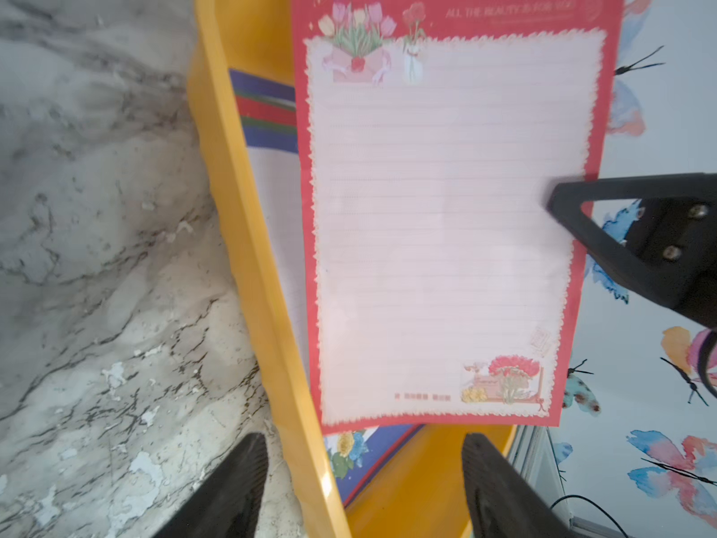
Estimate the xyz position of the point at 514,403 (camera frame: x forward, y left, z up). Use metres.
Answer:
(0.185, -0.097, -0.079)

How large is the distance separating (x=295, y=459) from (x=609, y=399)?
56.4 centimetres

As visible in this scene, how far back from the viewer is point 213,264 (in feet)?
0.600

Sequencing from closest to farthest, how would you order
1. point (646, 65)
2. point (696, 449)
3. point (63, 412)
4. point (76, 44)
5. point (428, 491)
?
point (63, 412), point (76, 44), point (428, 491), point (646, 65), point (696, 449)

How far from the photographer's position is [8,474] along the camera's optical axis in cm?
11.6

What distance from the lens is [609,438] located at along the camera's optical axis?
0.505 metres

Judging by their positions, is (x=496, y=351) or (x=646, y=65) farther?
(x=646, y=65)

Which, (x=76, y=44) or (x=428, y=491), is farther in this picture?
(x=428, y=491)

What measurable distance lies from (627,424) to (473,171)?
576 millimetres

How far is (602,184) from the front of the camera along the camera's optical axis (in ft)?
0.477

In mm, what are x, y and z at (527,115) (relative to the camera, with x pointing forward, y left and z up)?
(148, -83, 70)

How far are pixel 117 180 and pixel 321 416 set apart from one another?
166 millimetres

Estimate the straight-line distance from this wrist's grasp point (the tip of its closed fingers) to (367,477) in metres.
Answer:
0.172

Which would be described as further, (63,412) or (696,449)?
(696,449)

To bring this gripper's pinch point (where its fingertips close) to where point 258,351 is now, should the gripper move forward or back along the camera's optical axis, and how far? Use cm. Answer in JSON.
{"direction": "forward", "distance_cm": 7.8}

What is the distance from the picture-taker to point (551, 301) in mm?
168

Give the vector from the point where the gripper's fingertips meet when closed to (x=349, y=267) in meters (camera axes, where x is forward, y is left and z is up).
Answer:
(0.074, 0.006, 0.053)

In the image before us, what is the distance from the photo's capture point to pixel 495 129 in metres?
0.151

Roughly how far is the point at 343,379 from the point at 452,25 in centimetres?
18.3

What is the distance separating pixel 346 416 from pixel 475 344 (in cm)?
9.1

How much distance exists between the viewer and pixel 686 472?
1.471ft

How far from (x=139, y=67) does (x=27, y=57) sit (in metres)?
0.044

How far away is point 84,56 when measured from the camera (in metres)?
0.153

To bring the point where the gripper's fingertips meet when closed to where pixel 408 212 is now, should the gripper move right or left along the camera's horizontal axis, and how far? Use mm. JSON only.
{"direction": "right", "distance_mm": 26}

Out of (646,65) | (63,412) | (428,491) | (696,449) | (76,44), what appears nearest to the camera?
(63,412)

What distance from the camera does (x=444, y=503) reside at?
8.78 inches

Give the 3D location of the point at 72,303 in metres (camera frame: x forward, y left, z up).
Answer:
(0.136, 0.129, -0.014)
